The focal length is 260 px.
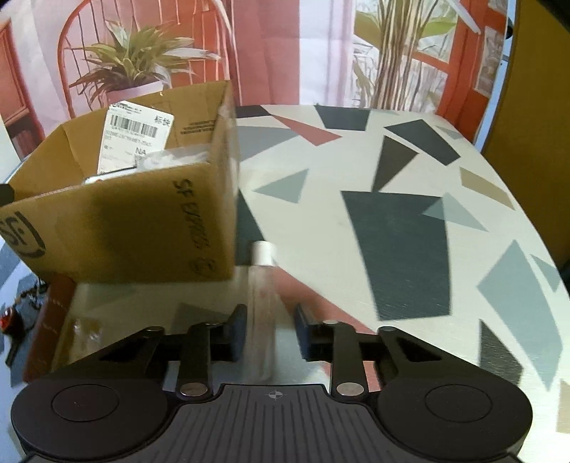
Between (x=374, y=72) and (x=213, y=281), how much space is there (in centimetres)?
45.4

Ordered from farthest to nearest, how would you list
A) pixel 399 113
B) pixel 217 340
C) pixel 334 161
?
pixel 399 113, pixel 334 161, pixel 217 340

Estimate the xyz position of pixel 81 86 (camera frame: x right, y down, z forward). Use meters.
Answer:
(-0.422, -0.360, 0.392)

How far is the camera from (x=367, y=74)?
386 millimetres

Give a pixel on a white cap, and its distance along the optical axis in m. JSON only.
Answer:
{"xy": [263, 254], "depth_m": 0.208}

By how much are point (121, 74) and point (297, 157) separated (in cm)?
42.0

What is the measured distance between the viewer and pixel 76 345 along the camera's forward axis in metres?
0.158

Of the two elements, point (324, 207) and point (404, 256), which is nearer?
point (404, 256)

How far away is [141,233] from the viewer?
14.6 cm

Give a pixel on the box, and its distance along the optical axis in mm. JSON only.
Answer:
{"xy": [125, 221], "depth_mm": 137}

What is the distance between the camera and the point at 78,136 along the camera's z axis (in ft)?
0.730

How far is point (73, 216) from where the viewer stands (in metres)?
0.129

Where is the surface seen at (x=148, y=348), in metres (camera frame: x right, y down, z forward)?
(-0.038, 0.031, 0.072)

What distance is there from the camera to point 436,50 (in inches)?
12.12

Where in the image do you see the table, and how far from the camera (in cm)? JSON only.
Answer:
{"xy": [410, 232], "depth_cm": 22.1}

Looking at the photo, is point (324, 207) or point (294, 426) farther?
point (324, 207)

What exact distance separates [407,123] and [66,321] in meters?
0.544

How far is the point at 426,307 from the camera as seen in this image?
0.561 feet

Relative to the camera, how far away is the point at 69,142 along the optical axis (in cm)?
22.3

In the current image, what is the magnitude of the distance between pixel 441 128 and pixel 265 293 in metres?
0.439
